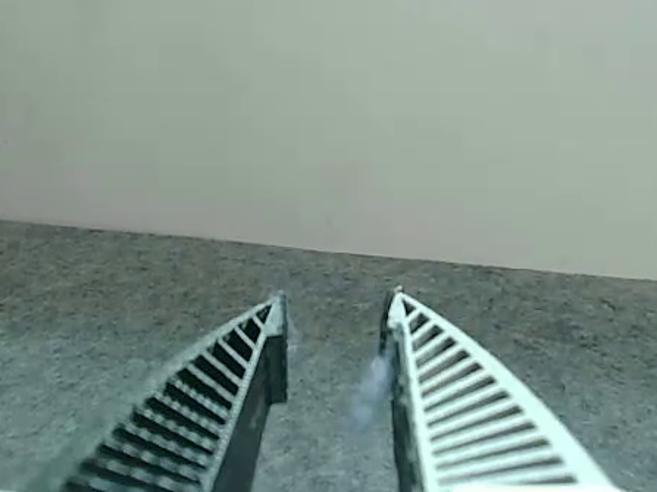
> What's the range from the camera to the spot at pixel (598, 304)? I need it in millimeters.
347
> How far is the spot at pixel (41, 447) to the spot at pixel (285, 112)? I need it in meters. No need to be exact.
0.20
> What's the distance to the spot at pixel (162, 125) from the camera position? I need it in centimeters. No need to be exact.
38
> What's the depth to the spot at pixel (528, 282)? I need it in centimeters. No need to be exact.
37
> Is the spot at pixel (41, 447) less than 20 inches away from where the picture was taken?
Yes
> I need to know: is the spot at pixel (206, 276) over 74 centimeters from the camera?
No
